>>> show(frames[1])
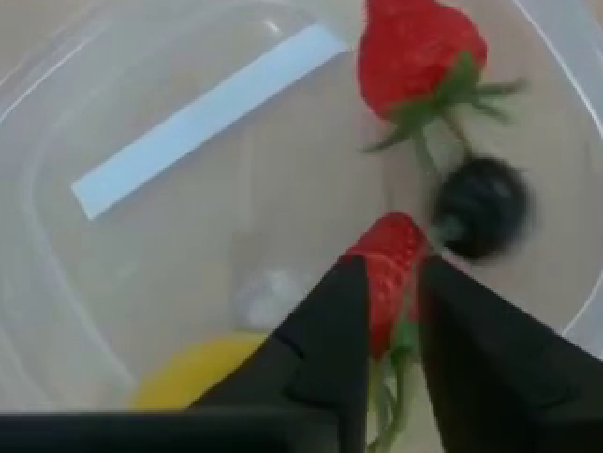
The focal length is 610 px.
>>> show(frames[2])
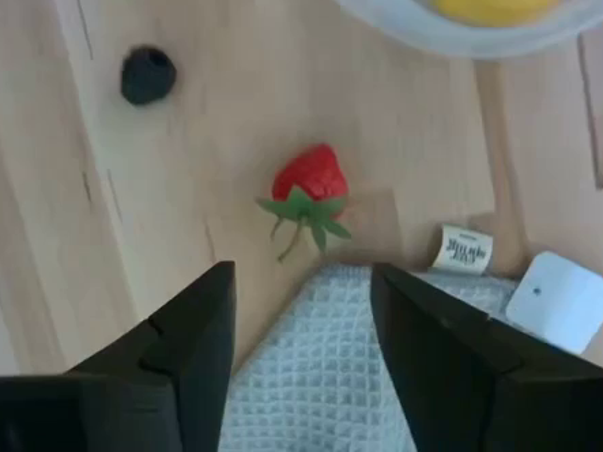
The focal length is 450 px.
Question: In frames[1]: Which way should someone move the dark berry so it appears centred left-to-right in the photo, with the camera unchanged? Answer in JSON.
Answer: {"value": "left"}

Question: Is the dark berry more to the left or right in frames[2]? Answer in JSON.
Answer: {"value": "left"}

